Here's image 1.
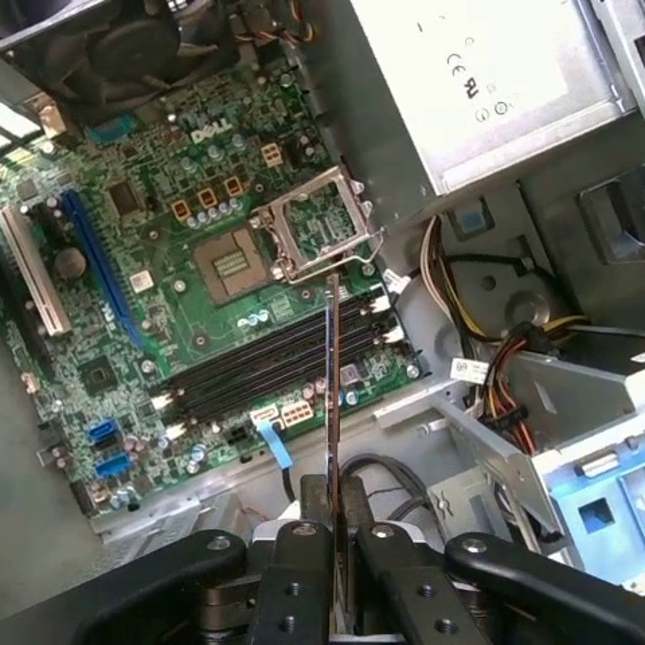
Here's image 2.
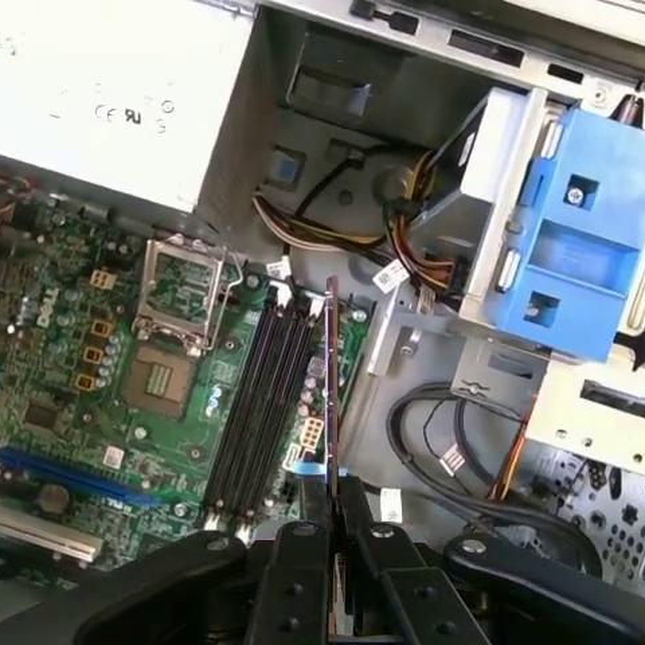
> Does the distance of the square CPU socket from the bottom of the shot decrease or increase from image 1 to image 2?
Decrease.
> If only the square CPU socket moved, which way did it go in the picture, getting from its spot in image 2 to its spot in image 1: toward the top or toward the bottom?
Toward the top.
